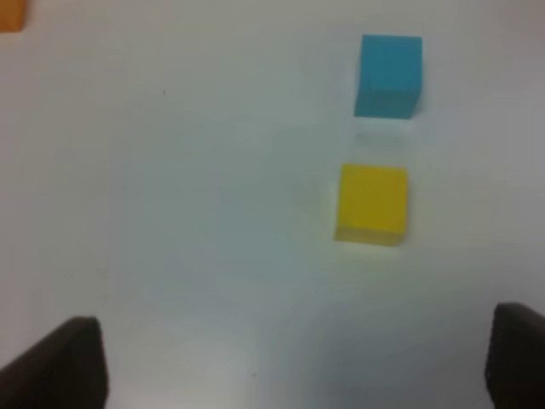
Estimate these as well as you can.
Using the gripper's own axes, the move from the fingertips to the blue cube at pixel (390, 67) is 79 mm to the right, 26 mm up and 239 mm forward.
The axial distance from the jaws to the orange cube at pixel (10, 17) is 322 mm.
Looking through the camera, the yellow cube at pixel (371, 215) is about 301 mm away.
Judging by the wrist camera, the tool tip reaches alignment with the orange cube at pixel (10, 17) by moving up.
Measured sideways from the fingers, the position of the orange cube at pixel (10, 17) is 190 mm to the left.
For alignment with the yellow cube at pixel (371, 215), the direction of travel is right.
